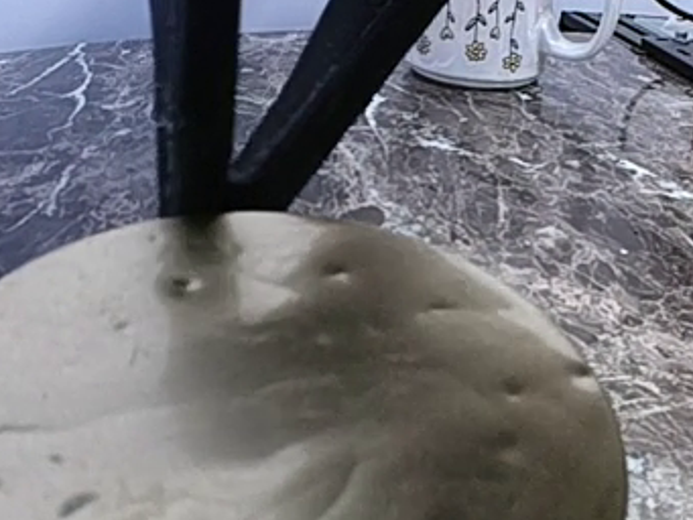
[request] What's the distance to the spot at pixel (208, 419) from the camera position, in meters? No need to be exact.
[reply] Approx. 0.07 m
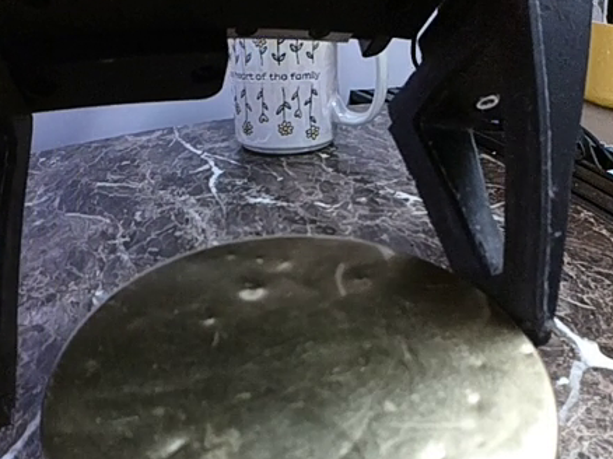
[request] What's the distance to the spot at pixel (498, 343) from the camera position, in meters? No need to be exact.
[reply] Approx. 0.08 m
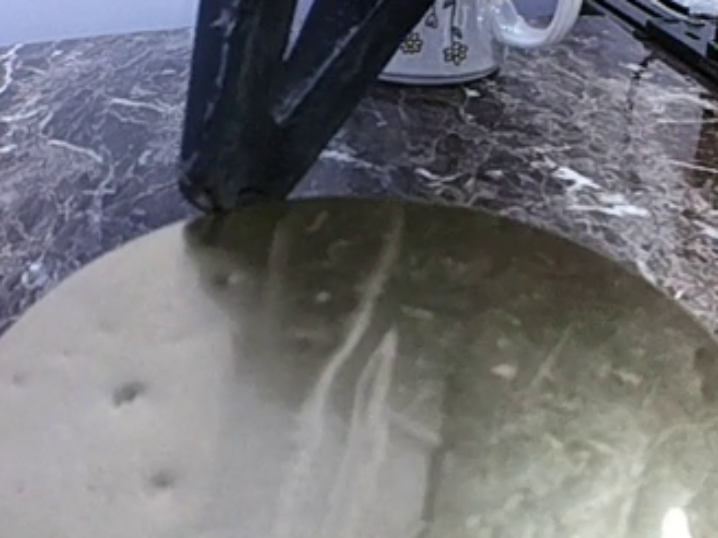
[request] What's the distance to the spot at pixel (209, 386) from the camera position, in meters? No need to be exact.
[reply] Approx. 0.07 m
